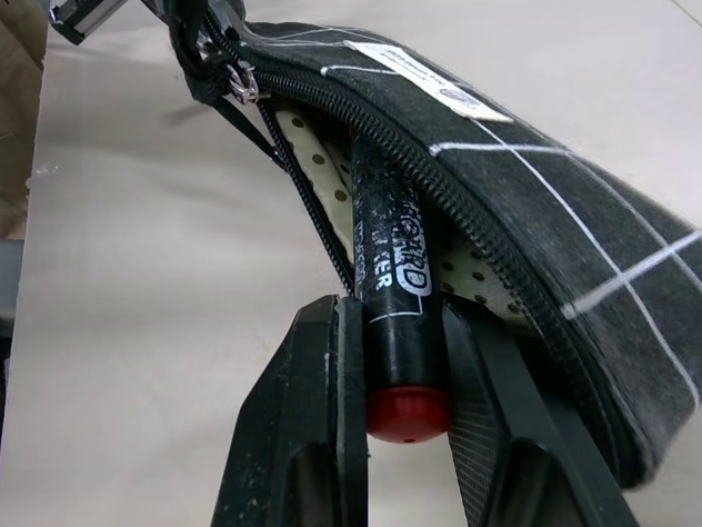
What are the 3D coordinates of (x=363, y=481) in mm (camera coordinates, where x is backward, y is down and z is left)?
(-59, 29, -2)

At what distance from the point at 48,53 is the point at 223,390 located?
266 millimetres

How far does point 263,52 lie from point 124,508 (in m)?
0.165

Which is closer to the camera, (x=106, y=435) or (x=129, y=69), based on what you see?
(x=106, y=435)

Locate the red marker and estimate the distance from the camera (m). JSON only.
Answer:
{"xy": [393, 295], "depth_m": 0.088}

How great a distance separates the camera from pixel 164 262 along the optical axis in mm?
206

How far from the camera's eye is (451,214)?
0.292 ft

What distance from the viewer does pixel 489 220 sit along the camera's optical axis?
0.265 feet

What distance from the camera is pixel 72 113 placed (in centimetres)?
25.6

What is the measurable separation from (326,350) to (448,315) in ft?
0.088

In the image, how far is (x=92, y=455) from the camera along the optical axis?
16.8 cm

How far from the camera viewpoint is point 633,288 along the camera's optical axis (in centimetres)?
8.0

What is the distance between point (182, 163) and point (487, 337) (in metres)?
0.206

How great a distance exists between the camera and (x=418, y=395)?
0.245 ft

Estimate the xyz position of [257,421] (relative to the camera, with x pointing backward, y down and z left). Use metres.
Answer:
(-0.061, 0.022, 0.013)

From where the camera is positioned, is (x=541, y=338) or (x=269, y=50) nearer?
(x=541, y=338)

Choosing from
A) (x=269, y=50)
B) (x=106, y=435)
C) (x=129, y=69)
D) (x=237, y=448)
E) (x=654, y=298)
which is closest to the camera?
(x=237, y=448)

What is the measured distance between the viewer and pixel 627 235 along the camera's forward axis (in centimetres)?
8.9
